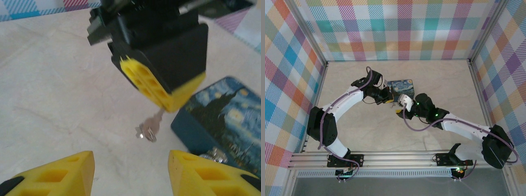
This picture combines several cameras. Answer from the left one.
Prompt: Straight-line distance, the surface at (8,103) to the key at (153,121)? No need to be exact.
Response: 31cm

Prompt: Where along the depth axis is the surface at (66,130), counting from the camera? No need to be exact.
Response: 28cm

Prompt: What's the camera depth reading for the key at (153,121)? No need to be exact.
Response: 13cm

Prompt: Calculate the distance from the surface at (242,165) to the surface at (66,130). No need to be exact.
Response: 26cm

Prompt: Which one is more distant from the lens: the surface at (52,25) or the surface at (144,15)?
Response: the surface at (52,25)

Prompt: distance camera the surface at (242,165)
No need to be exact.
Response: 19cm

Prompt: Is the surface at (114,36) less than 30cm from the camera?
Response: yes

